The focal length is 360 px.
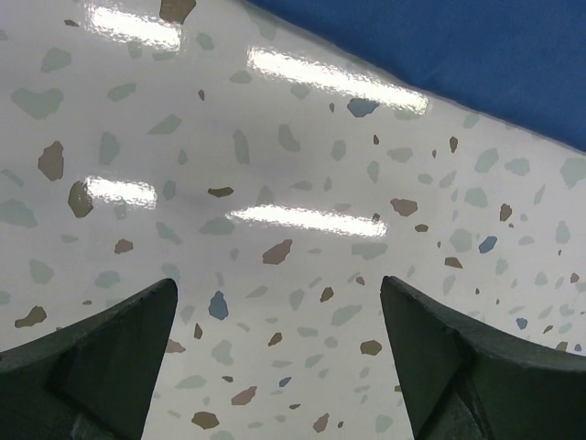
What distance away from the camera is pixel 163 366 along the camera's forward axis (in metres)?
0.241

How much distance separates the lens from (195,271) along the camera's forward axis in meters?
0.222

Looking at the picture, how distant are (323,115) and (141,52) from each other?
3.92 inches

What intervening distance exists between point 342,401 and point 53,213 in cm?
24.6

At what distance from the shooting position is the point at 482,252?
26.6 cm

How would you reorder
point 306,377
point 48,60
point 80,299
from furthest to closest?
point 306,377 > point 80,299 > point 48,60

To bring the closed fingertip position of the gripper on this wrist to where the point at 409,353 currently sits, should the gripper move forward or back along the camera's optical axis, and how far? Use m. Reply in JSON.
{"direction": "back", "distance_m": 0.035}

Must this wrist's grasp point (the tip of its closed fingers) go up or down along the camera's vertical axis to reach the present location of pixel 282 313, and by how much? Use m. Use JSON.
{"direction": "down", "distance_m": 0.038}

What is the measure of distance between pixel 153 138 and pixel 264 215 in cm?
7.5

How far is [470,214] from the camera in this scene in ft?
0.826

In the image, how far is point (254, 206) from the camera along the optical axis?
21.5 cm

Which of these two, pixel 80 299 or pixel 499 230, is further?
pixel 499 230

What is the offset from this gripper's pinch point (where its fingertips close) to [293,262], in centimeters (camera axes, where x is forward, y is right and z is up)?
(8.6, 0.5, -0.2)

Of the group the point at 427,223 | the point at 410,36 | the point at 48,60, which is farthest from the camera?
the point at 427,223

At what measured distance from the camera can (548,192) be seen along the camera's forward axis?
26.0 centimetres

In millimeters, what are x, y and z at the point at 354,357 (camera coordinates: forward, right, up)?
(275, 43, -104)

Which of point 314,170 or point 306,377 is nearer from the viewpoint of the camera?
point 314,170

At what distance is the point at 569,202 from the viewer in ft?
0.878

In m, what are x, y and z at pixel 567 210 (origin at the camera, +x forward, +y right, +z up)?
(0.270, 0.205, 0.010)

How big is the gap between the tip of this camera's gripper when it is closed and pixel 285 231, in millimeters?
79

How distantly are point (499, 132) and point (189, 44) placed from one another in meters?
0.198

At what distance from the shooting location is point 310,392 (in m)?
0.278

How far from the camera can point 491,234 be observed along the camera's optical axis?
262 mm

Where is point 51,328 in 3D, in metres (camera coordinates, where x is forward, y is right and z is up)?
(0.214, -0.150, -0.064)

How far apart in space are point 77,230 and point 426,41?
0.217m

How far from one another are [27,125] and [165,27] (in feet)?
0.275

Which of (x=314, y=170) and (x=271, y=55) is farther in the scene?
(x=314, y=170)
